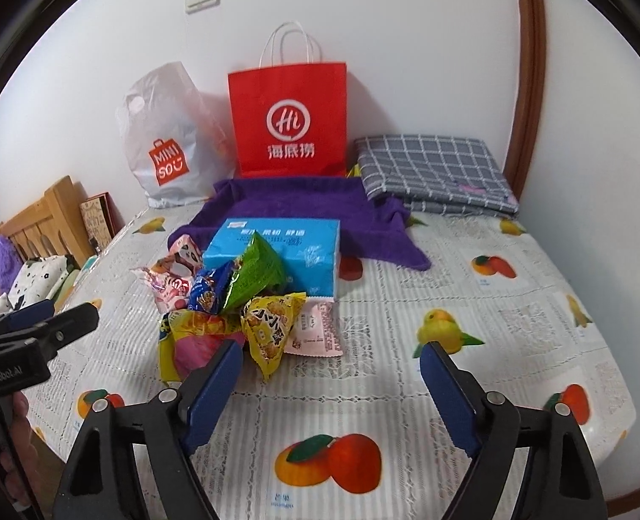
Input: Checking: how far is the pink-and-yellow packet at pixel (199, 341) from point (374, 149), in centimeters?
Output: Just about 52.0 cm.
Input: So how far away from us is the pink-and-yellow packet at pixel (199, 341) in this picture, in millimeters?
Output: The depth is 196 mm.
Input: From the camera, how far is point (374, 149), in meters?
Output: About 0.542 m.
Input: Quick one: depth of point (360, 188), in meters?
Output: The camera is 0.498 m from point (360, 188).
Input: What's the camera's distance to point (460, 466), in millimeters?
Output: 139 mm, roughly.
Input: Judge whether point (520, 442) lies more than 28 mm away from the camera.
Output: Yes
